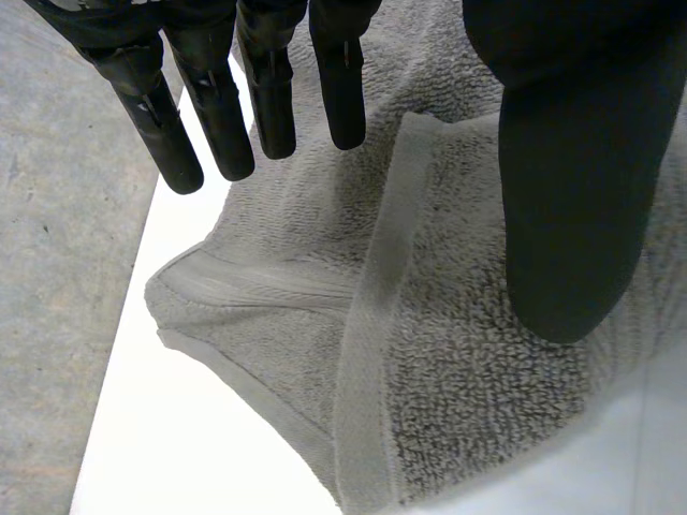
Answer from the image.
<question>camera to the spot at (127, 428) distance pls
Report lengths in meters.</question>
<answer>about 0.417 m</answer>
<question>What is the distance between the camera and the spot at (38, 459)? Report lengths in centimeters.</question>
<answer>about 47.5 cm</answer>
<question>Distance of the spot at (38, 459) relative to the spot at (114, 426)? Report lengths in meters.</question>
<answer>about 0.116 m</answer>
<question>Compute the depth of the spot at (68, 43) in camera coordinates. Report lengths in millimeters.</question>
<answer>about 482 mm</answer>
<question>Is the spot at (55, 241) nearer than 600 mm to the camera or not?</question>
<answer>yes</answer>
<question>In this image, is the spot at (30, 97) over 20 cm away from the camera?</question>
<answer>yes</answer>
